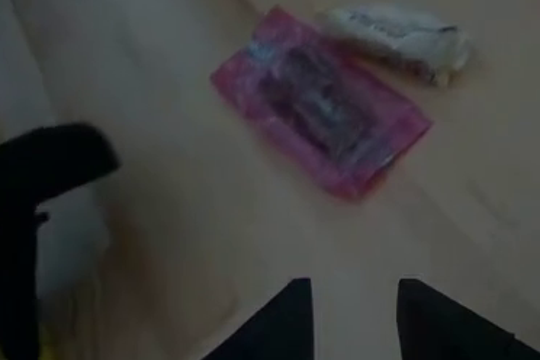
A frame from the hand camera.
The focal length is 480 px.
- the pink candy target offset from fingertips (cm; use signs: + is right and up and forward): [-0.9, +3.0, +13.0]
